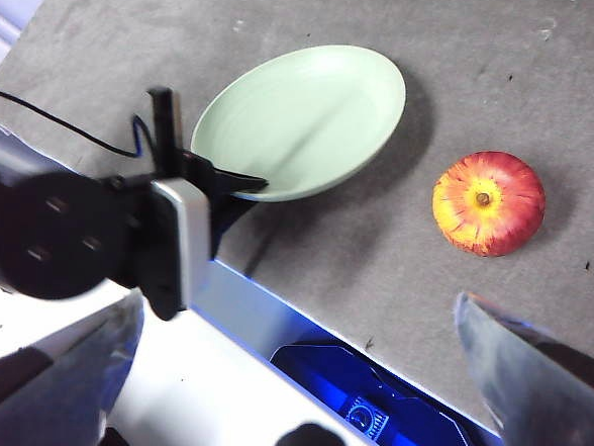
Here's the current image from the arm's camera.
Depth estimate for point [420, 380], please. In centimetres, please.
33.2 cm

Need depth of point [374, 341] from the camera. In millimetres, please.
355 mm

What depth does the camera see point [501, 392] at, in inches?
4.3 in

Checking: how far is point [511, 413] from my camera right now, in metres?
0.106 m

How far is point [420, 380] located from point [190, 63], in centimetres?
44.8 cm

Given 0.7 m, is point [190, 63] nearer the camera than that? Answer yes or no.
yes

